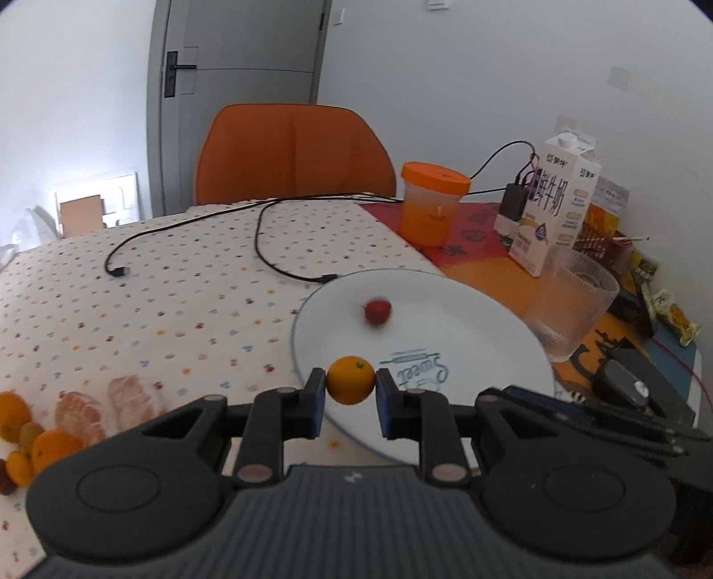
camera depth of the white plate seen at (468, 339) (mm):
293
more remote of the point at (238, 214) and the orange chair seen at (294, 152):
orange chair seen at (294, 152)
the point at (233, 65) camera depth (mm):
1236
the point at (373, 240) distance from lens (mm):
462
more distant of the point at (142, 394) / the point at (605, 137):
point at (605, 137)
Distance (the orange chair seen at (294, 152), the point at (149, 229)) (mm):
431
